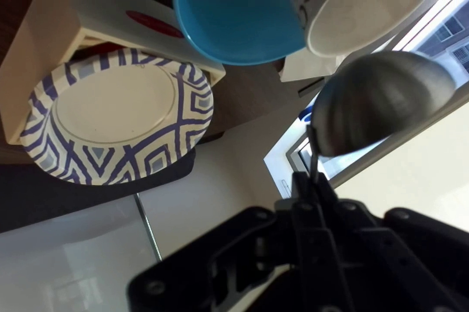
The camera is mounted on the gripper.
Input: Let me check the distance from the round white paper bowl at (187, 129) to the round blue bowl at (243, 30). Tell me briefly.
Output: Looks like 10.3 cm.
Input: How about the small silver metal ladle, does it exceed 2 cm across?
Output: yep
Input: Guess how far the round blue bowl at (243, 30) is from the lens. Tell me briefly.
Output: That's 27.9 cm.
